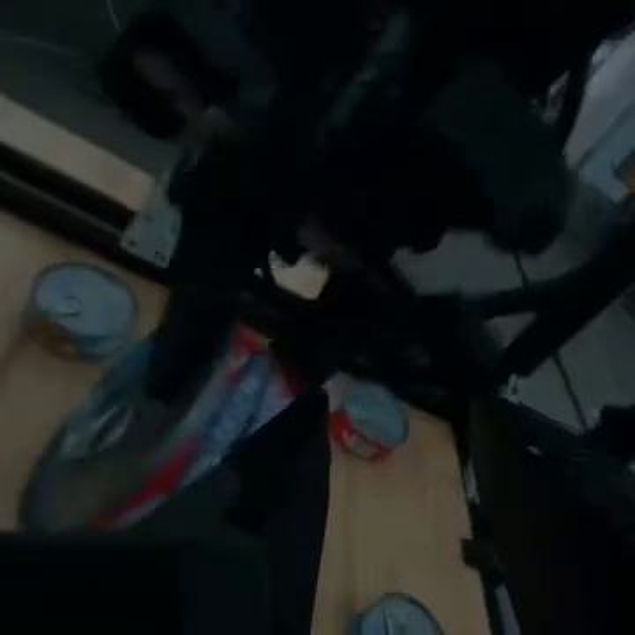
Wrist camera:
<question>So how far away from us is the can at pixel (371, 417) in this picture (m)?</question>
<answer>0.590</answer>
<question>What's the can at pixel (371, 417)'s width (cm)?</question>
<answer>7.3</answer>
